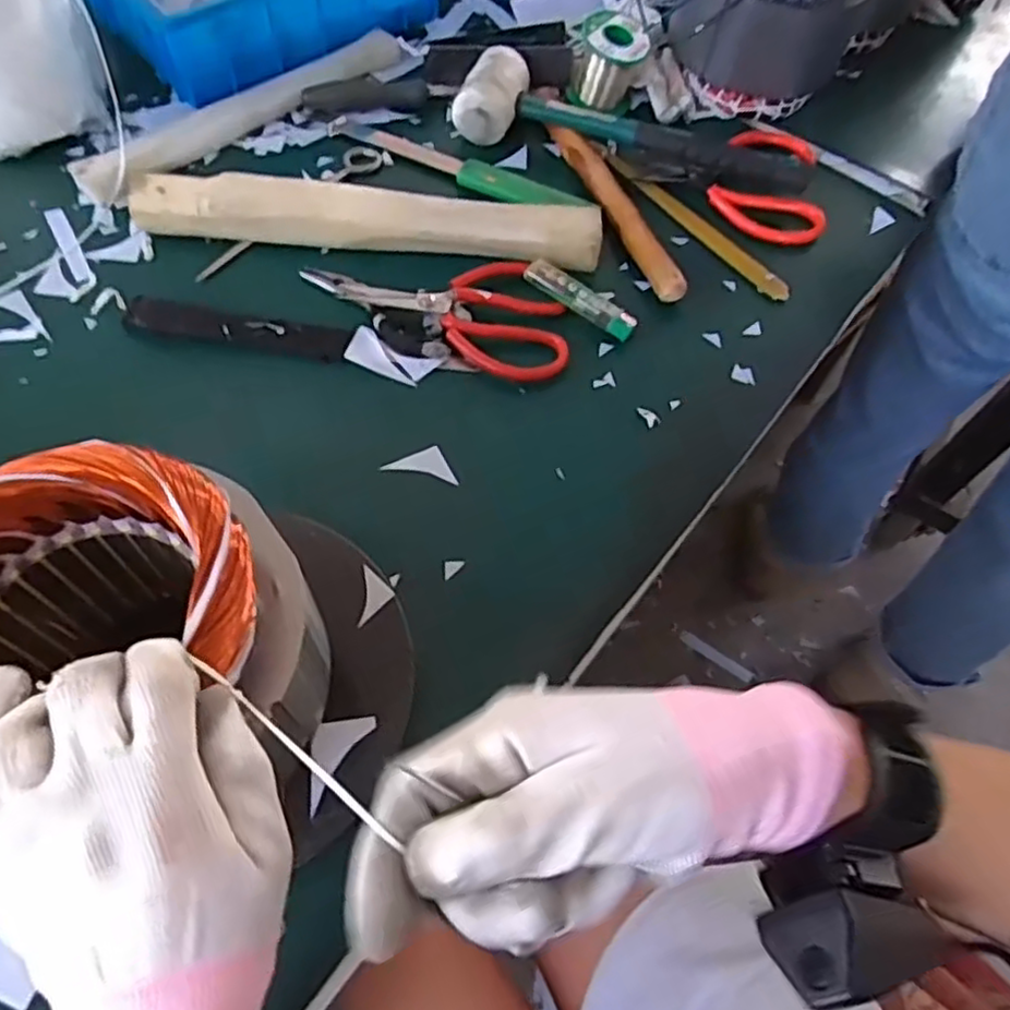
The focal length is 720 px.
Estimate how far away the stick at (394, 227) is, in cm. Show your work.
Edge pixels: (127, 198), (601, 239)
Actual size across the line of sight: about 34.2 cm
Size in pixels = sqrt((601 - 127)^2 + (239 - 198)^2) = 476 px
Distance from the camera = focal length * actual size / size in pixels = 720 * 34.2 / 476 = 51.7 cm
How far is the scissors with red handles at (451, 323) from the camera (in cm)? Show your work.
Edge pixels: (301, 271), (569, 362)
Actual size across the line of sight: about 20.0 cm
Size in pixels = sqrt((569 - 301)^2 + (362 - 271)^2) = 283 px
Distance from the camera = focal length * actual size / size in pixels = 720 * 20.0 / 283 = 50.9 cm
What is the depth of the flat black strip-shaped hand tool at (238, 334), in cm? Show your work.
Edge pixels: (124, 313), (346, 350)
Actual size across the line of sight: about 15.2 cm
Size in pixels = sqrt((346 - 124)^2 + (350 - 313)^2) = 225 px
Distance from the camera = focal length * actual size / size in pixels = 720 * 15.2 / 225 = 48.6 cm
